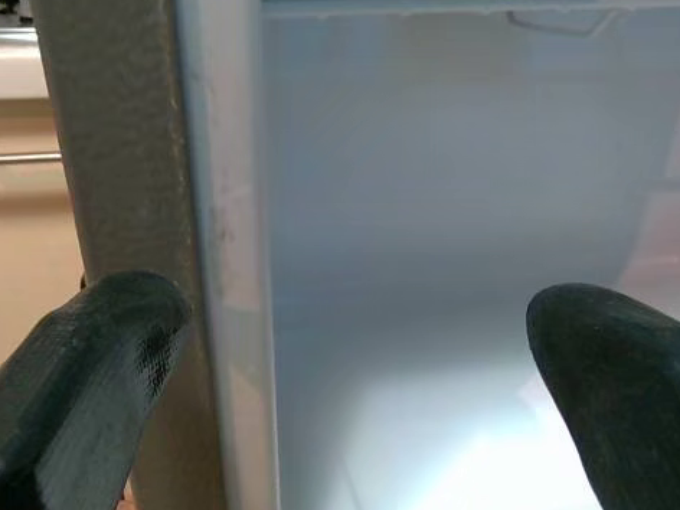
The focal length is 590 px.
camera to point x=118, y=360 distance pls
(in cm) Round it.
Roughly 7 cm.
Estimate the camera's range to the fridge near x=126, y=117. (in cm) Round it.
Roughly 11 cm.
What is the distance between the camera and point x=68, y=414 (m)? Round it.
Roughly 0.06 m.
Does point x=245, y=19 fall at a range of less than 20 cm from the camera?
Yes.
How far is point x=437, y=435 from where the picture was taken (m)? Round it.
Roughly 0.27 m.
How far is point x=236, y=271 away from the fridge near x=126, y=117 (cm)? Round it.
Roughly 4 cm.
